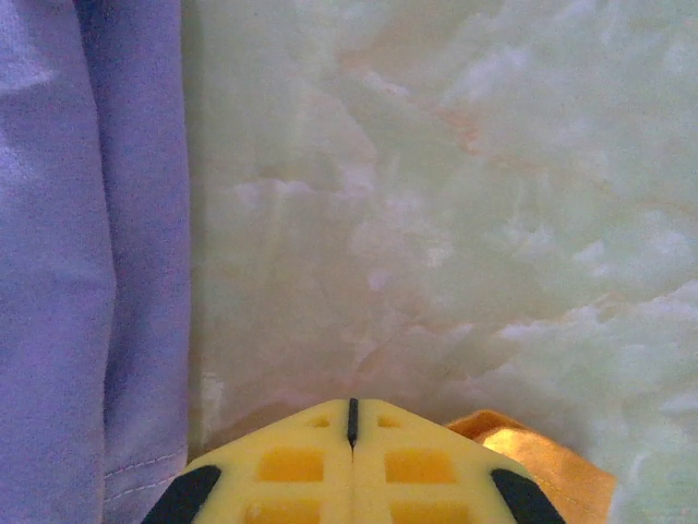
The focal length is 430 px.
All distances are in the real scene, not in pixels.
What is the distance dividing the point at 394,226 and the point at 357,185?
17mm

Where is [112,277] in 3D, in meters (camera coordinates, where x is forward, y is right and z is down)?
(0.100, -0.055, 0.004)

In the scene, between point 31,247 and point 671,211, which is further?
point 671,211

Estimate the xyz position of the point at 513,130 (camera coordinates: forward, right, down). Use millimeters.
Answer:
(129, 49, -40)

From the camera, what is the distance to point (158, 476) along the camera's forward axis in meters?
0.117

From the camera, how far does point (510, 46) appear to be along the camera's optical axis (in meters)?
0.124

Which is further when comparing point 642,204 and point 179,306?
point 642,204

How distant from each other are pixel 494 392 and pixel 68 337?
0.408 feet

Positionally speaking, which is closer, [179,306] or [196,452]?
[179,306]

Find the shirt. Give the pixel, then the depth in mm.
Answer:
(540,459), 134 mm

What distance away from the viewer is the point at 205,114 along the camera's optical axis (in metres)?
0.118

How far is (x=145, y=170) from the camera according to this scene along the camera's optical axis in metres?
0.103

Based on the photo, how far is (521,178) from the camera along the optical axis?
131 millimetres

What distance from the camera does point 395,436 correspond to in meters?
0.074

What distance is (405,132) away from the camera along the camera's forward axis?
12.5 centimetres

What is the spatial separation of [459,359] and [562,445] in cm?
5.2

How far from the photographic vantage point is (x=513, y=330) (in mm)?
140

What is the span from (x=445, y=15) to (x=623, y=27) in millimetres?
55
